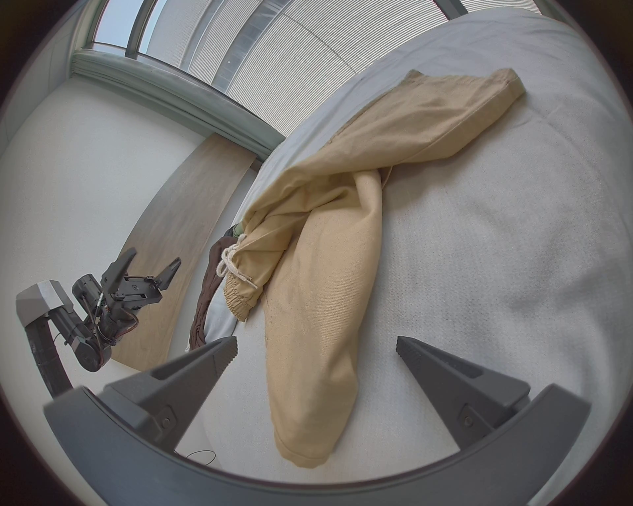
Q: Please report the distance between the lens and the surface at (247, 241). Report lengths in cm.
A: 23.6cm
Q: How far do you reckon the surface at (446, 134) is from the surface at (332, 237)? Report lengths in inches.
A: 4.7in
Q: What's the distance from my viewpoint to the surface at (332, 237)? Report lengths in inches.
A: 5.2in
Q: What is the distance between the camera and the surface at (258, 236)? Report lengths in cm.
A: 22.8cm
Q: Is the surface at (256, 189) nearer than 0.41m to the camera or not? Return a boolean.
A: false
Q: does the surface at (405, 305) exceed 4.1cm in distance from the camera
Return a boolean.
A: true
